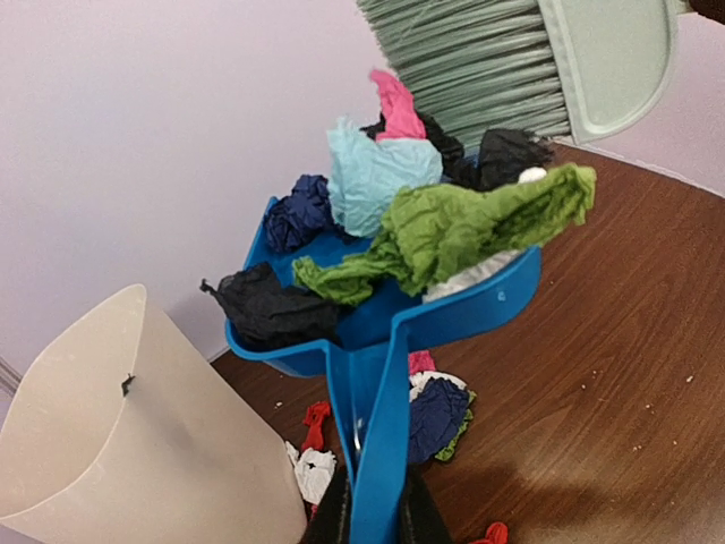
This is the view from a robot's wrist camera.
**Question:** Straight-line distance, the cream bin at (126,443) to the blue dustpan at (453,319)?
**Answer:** Roughly 7.7 inches

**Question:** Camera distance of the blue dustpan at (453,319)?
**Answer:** Roughly 3.9 inches

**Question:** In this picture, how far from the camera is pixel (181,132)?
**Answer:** Roughly 18.5 inches

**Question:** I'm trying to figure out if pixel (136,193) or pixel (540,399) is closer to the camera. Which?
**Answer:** Pixel (540,399)

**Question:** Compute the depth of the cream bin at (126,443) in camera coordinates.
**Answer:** Roughly 6.8 inches

